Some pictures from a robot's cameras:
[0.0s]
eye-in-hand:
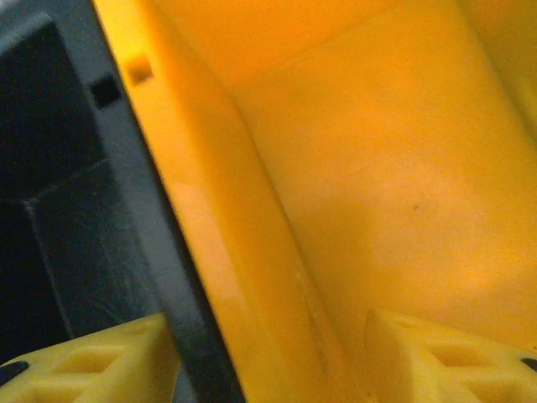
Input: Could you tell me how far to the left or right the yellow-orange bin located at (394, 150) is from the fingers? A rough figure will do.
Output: 5 centimetres right.
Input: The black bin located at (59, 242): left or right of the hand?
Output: Left.
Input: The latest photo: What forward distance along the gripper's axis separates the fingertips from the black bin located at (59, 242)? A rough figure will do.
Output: 7 centimetres.
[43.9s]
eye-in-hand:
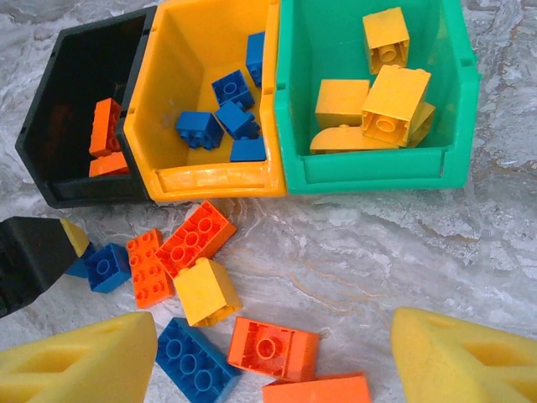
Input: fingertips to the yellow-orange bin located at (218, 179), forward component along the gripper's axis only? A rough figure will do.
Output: 17 centimetres.
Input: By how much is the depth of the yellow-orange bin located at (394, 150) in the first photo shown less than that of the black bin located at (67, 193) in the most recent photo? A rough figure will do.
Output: 17 centimetres.
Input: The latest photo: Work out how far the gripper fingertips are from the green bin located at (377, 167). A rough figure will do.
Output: 16 centimetres.
